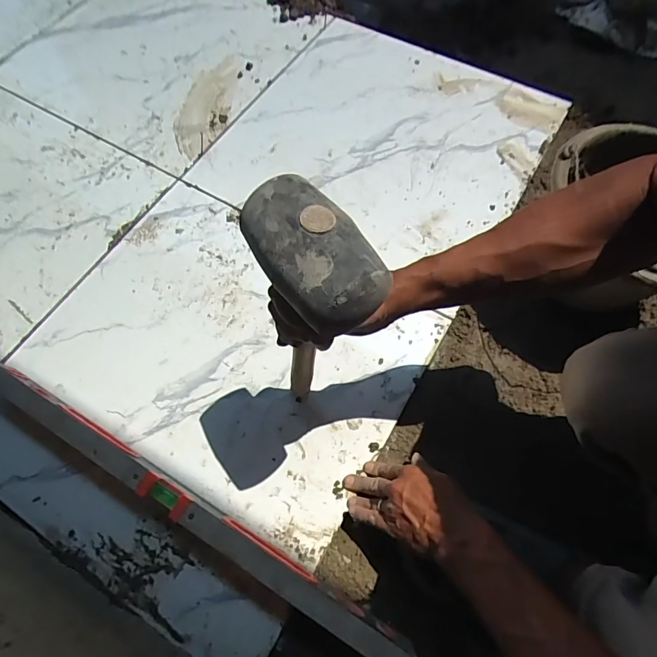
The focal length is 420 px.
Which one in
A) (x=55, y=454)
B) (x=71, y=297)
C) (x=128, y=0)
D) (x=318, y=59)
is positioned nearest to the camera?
(x=55, y=454)

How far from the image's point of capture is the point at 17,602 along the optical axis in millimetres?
340

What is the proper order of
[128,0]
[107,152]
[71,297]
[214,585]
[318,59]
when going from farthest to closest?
[128,0] > [318,59] > [107,152] > [71,297] > [214,585]

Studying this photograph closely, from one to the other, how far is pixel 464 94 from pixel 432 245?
344 mm

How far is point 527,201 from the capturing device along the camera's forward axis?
0.684 meters

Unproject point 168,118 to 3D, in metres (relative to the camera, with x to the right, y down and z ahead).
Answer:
(-0.287, -0.378, 0.748)

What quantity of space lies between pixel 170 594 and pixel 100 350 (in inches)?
12.69

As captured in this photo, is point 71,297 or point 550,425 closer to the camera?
point 550,425

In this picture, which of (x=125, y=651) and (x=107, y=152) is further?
(x=107, y=152)

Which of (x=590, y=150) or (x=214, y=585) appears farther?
(x=590, y=150)

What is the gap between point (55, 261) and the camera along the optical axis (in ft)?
2.078

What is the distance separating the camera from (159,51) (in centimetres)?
81.7

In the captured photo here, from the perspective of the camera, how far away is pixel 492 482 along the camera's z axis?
506 millimetres

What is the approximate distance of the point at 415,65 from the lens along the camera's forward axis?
801 millimetres

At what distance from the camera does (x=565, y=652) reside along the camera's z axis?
264 millimetres

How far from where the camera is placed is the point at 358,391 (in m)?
0.552

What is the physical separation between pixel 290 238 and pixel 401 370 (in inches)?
13.20

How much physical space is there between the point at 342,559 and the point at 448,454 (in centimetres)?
17.8

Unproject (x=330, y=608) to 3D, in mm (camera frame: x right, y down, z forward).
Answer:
(2, 272, 405)

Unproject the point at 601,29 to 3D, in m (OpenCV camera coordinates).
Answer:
(0.775, -0.849, 1.182)

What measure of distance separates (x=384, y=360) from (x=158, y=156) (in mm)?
520

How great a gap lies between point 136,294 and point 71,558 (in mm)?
342

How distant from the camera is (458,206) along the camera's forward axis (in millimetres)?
666
